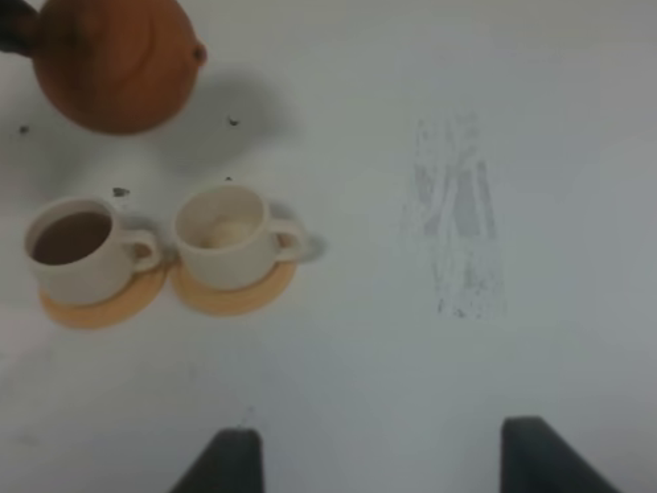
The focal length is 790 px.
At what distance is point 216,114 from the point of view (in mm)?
408

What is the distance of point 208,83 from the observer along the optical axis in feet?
1.41

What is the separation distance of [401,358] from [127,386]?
101 millimetres

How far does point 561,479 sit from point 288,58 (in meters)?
0.37

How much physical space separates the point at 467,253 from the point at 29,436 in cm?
17.8

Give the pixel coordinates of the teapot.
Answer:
[115,50]

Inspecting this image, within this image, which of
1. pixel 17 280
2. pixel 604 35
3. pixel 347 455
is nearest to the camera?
pixel 347 455

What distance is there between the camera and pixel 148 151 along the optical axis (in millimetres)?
394

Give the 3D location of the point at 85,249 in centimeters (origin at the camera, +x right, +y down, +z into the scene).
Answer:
(-9.8, 0.1, 32.6)

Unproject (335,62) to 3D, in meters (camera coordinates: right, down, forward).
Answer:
(0.004, -0.098, 0.430)

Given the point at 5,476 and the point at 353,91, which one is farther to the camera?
the point at 353,91

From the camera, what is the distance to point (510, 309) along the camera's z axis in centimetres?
29.9

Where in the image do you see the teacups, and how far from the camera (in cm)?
[76,250], 32.6 cm

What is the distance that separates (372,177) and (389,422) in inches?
5.03

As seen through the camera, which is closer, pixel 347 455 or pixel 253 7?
pixel 347 455

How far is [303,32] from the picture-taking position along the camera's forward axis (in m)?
0.45

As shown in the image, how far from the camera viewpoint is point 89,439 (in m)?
0.28

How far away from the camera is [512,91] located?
394 millimetres

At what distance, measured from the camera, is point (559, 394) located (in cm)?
27.1
